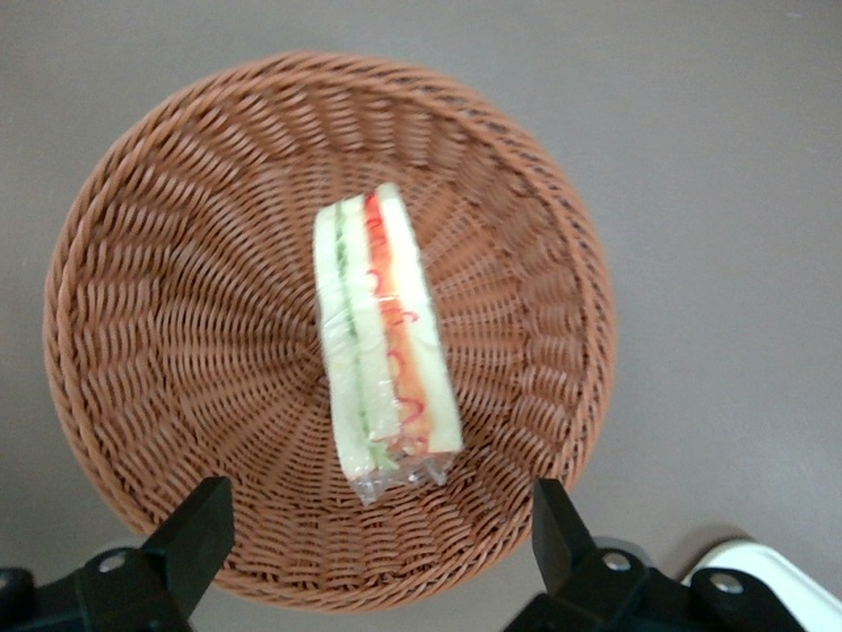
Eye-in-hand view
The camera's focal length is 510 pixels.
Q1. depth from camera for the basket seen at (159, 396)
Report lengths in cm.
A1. 30.3 centimetres.

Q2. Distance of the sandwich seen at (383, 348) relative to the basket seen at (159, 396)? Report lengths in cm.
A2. 17.1 centimetres.

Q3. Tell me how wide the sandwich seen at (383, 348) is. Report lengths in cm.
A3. 5.0 centimetres.

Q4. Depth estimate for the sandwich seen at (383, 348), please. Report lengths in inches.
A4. 8.3 inches.

